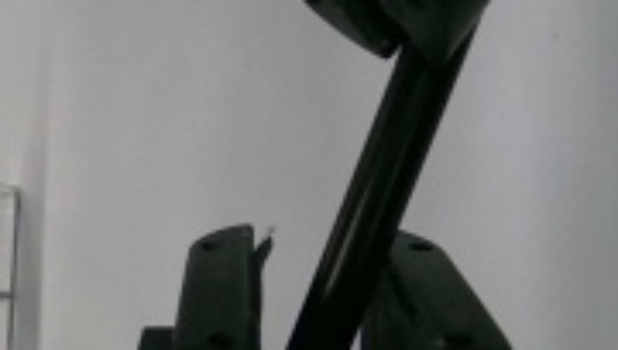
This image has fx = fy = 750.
(1) From where this photo was taken, how far away is the spot at (482, 25)?
a: 0.113 metres
b: 0.072 metres
c: 0.284 metres
d: 0.179 metres
Solution: d
(2) Is the spot at (496, 183) further away from the camera than the thin black pen at (348, 255)?
a: No
b: Yes
Solution: b
(3) So how far away from us is the spot at (444, 224) in this picture?
a: 0.176 metres
b: 0.272 metres
c: 0.114 metres
d: 0.422 metres
Solution: a
(4) What's the camera depth reading for the spot at (465, 252)?
a: 0.122 metres
b: 0.087 metres
c: 0.172 metres
d: 0.241 metres
Solution: c
(5) need distance the thin black pen at (348, 255) to the spot at (444, 224)
a: 0.102 metres
b: 0.047 metres
c: 0.022 metres
d: 0.010 metres
Solution: a
(6) Relative to the camera, is the spot at (595, 15) farther off than the spot at (434, 272)?
a: No
b: Yes
Solution: b
